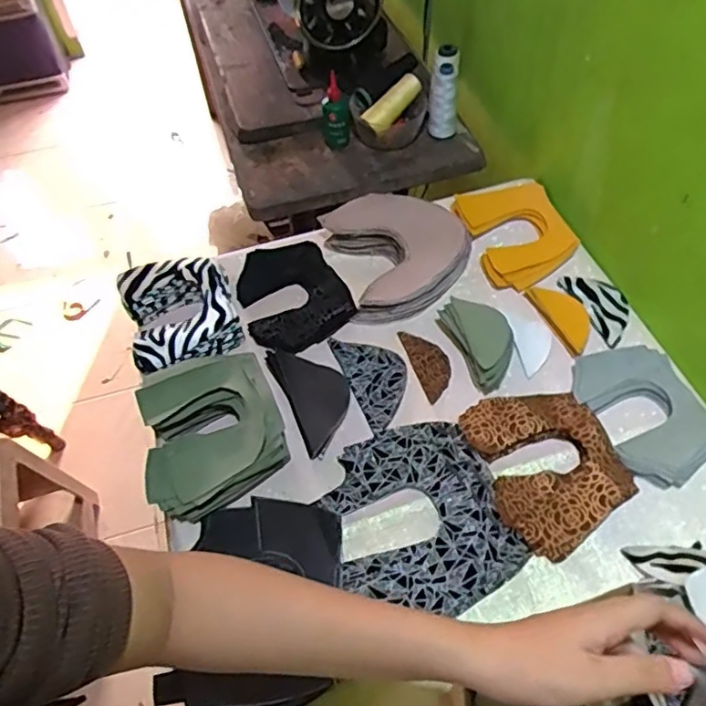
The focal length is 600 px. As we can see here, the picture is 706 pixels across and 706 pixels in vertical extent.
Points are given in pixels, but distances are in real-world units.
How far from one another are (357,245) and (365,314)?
113 mm

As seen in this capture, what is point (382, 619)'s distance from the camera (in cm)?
35.5

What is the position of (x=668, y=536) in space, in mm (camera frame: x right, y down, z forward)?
(313, 182, 599)

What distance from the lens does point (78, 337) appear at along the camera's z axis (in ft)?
5.634

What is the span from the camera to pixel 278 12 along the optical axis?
1.174 m

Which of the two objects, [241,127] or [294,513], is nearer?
[294,513]

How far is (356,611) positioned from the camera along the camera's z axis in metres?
0.360

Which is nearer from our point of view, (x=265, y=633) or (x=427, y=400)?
(x=265, y=633)

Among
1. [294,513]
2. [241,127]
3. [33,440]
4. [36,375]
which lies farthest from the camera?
[36,375]

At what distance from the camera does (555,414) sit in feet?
2.161

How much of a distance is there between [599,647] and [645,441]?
0.353 metres

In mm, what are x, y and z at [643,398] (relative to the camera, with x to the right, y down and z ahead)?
(325, 50, 675)

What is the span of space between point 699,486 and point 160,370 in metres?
0.598

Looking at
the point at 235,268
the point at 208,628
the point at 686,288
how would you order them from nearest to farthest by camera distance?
the point at 208,628 → the point at 686,288 → the point at 235,268

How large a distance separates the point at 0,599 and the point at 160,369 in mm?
448

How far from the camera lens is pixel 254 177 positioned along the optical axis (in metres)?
0.976

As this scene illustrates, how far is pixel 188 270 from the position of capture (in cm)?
78.3

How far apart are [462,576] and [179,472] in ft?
0.986

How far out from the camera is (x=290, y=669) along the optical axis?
14.64 inches

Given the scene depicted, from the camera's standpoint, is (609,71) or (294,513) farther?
(609,71)

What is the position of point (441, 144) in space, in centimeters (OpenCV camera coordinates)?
(14.0, -33.2, 96.2)

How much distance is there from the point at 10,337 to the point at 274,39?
1.126m

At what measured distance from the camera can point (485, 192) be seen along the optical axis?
2.834ft
